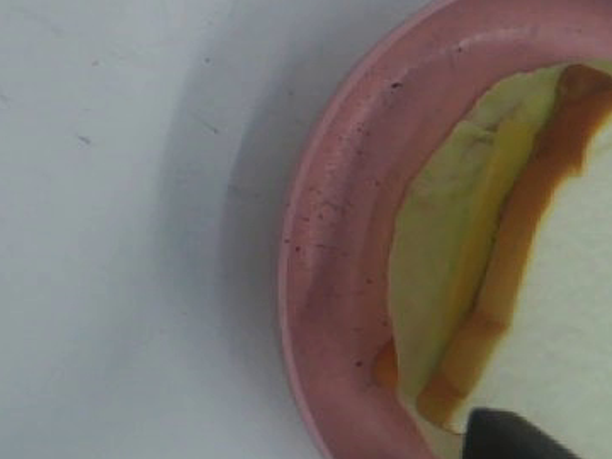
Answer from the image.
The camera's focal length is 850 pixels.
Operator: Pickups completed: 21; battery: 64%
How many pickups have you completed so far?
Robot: I've completed 21 pickups so far.
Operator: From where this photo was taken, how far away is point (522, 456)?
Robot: Approximately 10.4 cm
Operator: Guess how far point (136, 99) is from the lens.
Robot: Approximately 28.9 cm
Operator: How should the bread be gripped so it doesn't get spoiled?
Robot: Gently, without squashing it.
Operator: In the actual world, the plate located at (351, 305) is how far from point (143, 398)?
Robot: Approximately 8.2 cm
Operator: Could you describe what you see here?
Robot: A pink plate with dark specks and scuffs sits on a pale surface, partly cut off by the right edge of the view. On it is what looks like a sandwich, with white bread, a brown crust and pale yellow layers showing. A dark shape pokes in at the bottom edge.
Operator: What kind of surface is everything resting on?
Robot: It's a plain, whitish surface with a few small dark marks.
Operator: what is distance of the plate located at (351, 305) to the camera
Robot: Approximately 31.3 cm
